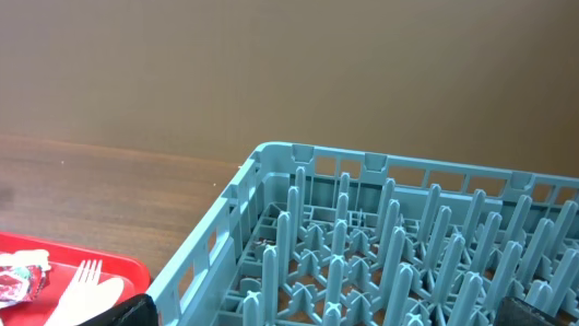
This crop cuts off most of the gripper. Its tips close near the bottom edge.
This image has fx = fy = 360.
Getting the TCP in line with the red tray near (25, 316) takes 258 millimetres to the left and 157 millimetres down.
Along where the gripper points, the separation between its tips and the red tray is 152 millimetres.
